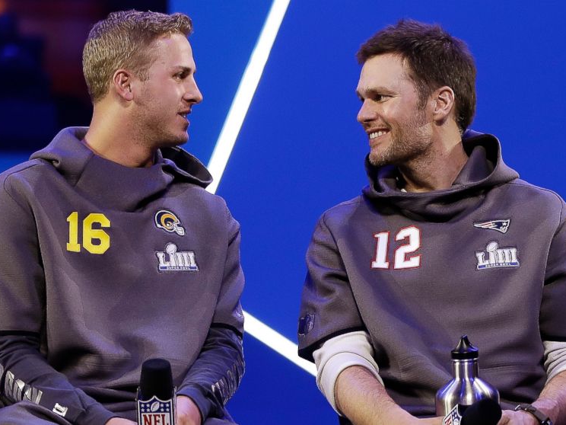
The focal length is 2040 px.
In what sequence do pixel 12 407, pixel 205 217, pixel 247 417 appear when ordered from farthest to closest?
pixel 247 417 > pixel 205 217 > pixel 12 407

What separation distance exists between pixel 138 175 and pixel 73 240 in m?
0.39

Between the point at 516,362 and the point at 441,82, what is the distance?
100cm

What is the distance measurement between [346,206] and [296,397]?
1605 mm

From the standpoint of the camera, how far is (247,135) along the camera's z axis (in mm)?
7309

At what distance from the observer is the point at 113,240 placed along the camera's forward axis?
17.8 ft

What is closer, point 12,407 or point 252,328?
point 12,407

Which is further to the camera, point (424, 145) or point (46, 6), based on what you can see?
point (46, 6)

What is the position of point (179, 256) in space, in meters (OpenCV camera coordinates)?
(-0.28, 0.12, 5.56)

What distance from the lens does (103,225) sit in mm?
5422

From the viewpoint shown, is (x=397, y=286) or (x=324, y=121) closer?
(x=397, y=286)

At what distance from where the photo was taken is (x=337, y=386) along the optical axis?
5168mm

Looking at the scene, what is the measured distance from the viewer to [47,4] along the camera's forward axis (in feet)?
24.1

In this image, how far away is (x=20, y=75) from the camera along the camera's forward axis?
7.33 meters

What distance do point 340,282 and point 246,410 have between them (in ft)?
5.91

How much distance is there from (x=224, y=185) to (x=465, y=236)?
2.01 meters

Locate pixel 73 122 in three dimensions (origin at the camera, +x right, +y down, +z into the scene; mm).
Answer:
(-755, -325, 7333)

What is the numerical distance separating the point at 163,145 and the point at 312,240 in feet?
1.70

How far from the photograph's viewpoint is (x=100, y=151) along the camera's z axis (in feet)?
18.9

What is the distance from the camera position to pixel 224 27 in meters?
7.34

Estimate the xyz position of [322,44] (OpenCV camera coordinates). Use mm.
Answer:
(141, -604, 7328)

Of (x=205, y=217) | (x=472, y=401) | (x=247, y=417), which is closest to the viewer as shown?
(x=472, y=401)

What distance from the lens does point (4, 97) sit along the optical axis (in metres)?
7.34
